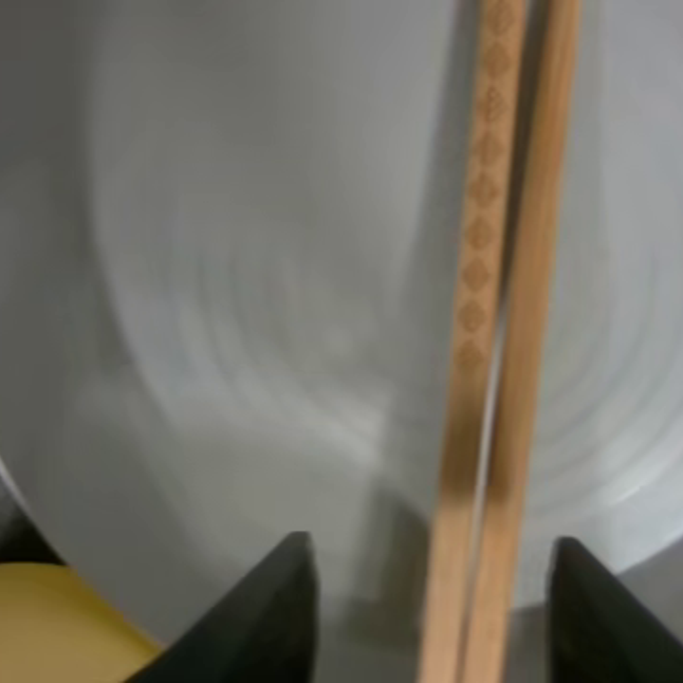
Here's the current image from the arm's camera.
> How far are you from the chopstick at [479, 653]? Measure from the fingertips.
33 millimeters.
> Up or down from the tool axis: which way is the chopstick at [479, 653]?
Down.
